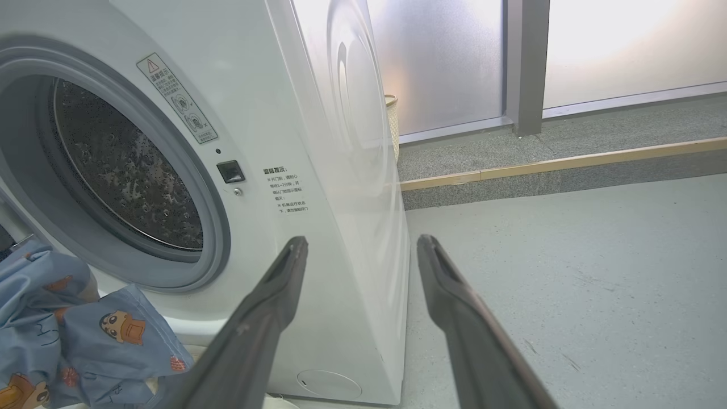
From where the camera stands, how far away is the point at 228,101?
0.744 ft

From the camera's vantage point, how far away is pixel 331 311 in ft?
1.15

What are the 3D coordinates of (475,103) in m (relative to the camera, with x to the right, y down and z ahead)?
(0.459, -0.402, 1.119)

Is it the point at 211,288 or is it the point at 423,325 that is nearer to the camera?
the point at 211,288

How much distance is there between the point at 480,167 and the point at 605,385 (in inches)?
26.26

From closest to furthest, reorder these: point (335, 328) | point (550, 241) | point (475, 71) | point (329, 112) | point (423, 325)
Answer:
1. point (329, 112)
2. point (335, 328)
3. point (423, 325)
4. point (550, 241)
5. point (475, 71)

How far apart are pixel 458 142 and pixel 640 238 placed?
26.15 inches

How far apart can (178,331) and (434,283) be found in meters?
0.53

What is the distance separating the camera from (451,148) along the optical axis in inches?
44.68

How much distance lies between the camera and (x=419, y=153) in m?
1.17

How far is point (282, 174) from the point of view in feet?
0.83

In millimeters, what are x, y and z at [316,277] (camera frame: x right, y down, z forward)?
(-51, 85, 322)

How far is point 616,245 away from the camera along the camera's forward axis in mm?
698

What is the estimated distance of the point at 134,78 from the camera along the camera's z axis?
0.25 meters

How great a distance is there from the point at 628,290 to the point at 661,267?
4.66 inches

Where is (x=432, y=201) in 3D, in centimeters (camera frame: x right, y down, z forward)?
(25.8, -0.5, 101.5)

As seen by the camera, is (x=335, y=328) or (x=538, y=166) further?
(x=538, y=166)

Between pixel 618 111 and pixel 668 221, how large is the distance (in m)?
0.57

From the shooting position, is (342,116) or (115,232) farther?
(115,232)

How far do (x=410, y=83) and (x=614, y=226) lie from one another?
822 millimetres

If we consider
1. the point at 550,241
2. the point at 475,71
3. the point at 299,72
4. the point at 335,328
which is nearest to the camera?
the point at 299,72

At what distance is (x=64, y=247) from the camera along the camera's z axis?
412 mm

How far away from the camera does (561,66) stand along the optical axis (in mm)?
999
